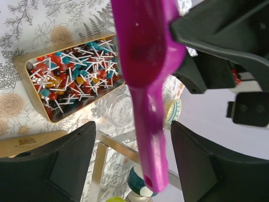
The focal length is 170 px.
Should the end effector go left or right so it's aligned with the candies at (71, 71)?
Left.
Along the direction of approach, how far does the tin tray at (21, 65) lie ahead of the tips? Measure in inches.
4.3 in.
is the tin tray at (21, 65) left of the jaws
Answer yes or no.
Yes.
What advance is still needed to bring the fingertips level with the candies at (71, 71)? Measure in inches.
6.6 in.
